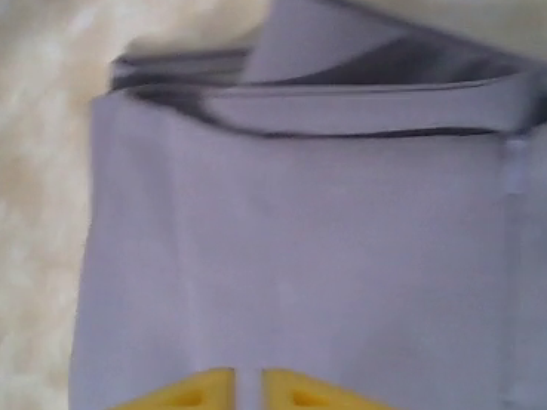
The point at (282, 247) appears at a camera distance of 8.4 in.
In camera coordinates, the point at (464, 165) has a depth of 6.9 in.
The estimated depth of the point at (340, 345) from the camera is 8.1 in.
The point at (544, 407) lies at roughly 7.0 in from the camera.
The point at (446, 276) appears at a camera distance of 7.1 in.
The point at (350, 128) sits 7.6 in from the camera.
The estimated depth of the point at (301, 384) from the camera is 3.4 in.
